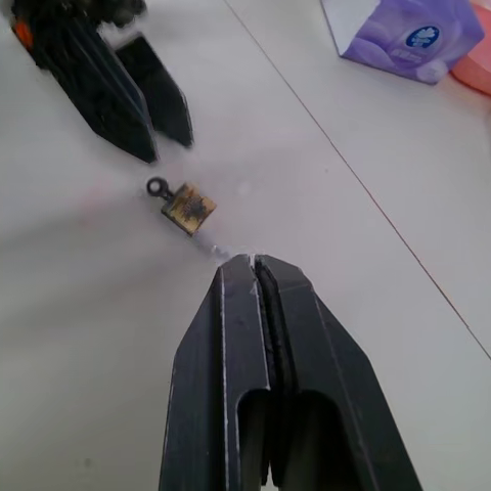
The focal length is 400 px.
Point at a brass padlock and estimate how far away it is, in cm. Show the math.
Position in the image: (186, 207)
Opposite edges: (152, 179), (203, 220)
Size in the image = √((203 − 152)² + (220 − 179)²) = 65 px
Real size ≈ 3.7 cm
Distance = focal length × real size ÷ size in the image = 400 × 3.7 ÷ 65 = 22.8 cm
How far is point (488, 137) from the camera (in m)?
0.366
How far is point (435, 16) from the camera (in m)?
0.330
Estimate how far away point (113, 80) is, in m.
0.179
